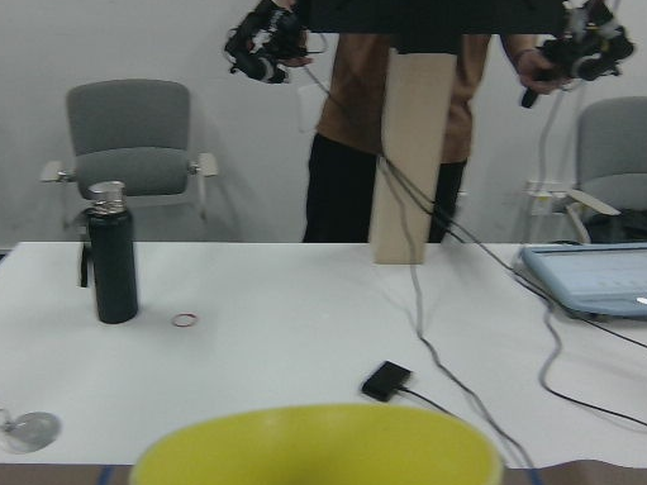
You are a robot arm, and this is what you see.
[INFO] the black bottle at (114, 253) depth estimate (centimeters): 82.9
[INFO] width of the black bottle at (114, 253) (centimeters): 5.9
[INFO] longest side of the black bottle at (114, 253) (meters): 0.205
